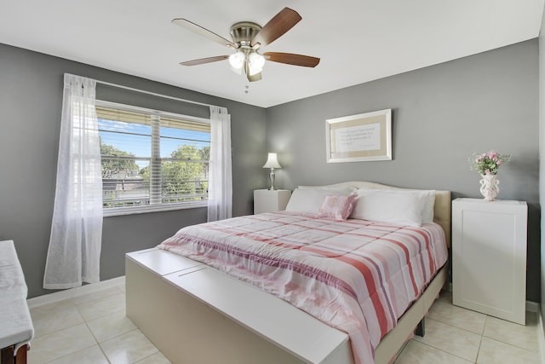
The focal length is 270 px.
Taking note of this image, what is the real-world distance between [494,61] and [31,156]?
4.37 m

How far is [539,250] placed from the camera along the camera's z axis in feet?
7.52

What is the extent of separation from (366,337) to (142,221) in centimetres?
280

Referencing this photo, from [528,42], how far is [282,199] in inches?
120

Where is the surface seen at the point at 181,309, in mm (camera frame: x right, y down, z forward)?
(-549, 773, 1628)

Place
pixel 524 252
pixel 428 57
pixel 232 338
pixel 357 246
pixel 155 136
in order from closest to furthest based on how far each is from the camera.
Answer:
pixel 232 338 → pixel 357 246 → pixel 524 252 → pixel 428 57 → pixel 155 136

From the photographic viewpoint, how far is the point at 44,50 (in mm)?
2484

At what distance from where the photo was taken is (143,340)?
6.51ft

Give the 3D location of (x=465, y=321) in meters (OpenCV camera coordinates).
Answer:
(1.55, 1.12, 2.16)

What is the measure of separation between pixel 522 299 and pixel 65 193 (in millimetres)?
4041

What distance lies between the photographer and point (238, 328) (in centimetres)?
125

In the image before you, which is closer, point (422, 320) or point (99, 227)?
point (422, 320)

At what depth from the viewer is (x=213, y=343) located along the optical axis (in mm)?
1401

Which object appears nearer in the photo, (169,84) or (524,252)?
(524,252)

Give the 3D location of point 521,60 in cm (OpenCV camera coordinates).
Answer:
(221, -108, 238)

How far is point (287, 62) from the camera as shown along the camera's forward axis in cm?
217

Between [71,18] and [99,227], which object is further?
[99,227]

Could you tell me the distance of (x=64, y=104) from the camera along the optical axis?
2.58 meters

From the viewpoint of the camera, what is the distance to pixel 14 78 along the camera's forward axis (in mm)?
2402

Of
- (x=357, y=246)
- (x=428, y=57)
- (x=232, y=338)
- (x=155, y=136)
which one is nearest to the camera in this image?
(x=232, y=338)

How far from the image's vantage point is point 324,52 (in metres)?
2.55

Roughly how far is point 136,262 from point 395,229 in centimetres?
212

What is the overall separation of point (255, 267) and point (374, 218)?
1.52m
